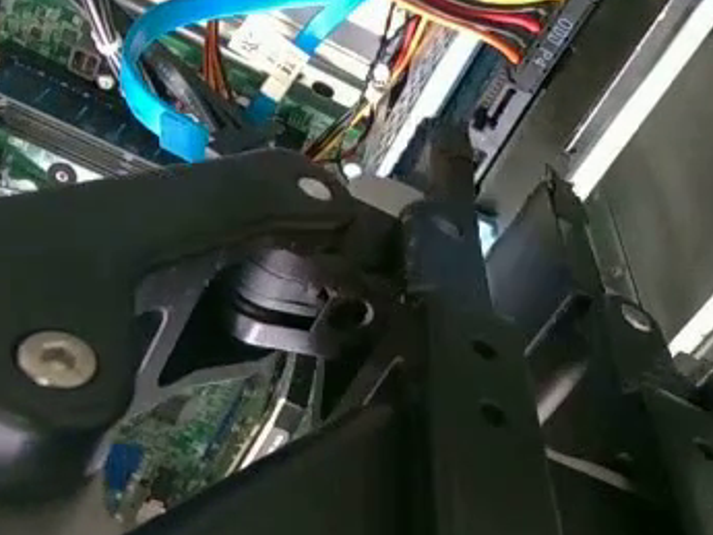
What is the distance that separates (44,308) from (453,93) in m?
0.13

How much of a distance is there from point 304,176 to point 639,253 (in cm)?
19.4

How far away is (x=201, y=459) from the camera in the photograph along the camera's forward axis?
0.45 m

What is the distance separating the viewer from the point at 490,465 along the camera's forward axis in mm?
74

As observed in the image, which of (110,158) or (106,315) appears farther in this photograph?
(110,158)

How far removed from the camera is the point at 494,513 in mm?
69

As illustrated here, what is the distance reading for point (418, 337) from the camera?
0.09 m

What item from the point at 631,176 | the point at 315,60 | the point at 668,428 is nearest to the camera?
the point at 668,428

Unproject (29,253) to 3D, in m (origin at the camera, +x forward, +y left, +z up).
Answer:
(0.080, 0.030, 0.001)

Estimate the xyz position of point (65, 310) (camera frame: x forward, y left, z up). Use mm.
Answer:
(76, 26, -4)

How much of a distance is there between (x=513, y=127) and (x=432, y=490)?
0.12 meters

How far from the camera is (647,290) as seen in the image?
259 mm

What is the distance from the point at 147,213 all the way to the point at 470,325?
0.04m

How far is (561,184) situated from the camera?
0.15 meters

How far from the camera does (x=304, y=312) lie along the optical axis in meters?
0.11

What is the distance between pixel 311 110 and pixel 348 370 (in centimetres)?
23.3

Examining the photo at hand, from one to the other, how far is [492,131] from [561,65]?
2.1 centimetres

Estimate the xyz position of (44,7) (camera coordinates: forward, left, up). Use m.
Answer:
(0.317, 0.117, 0.098)

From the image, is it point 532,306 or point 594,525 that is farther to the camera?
point 532,306

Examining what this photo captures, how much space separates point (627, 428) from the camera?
0.10m

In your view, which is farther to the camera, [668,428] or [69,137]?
[69,137]

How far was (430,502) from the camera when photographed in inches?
2.74

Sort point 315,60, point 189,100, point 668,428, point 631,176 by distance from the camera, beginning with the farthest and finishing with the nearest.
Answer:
1. point 315,60
2. point 631,176
3. point 189,100
4. point 668,428
